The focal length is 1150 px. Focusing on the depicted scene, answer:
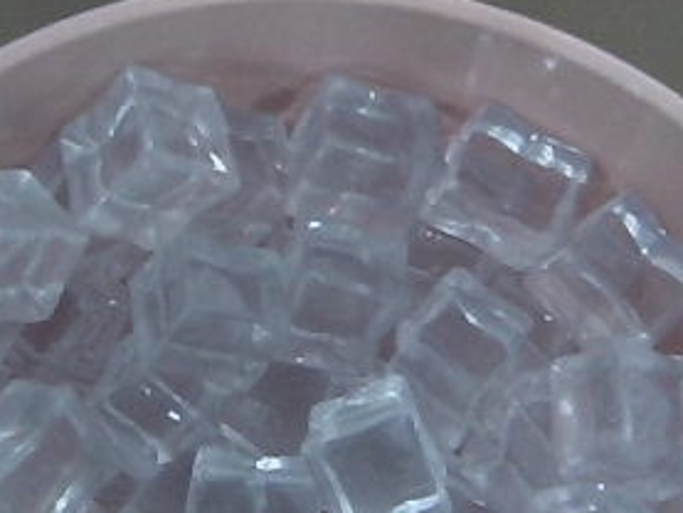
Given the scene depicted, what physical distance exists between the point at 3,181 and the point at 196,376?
0.053 m

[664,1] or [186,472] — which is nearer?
[186,472]

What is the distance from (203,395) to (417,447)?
4.3cm

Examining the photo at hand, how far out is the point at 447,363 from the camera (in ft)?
0.751

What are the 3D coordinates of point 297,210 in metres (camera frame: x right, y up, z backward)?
(-0.009, 0.009, -0.226)

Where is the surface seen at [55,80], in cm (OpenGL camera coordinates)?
(-5.2, 3.2, -20.9)

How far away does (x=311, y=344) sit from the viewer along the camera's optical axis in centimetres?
23.0

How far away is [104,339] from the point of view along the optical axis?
0.228 metres

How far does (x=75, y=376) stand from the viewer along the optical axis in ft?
0.748

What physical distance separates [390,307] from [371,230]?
0.016 m

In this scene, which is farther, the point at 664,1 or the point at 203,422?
the point at 664,1

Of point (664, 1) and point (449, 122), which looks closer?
point (449, 122)

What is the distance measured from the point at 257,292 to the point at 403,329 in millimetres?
30

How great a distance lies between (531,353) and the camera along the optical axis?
0.746ft

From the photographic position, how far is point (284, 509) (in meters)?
0.230

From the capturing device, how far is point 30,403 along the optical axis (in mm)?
225

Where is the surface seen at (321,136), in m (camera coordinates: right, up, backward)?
(-0.004, 0.023, -0.222)

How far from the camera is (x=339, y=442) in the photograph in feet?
0.753

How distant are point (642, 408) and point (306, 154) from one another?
0.263ft

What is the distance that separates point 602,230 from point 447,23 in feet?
0.165

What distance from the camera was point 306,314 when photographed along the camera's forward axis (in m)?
0.229
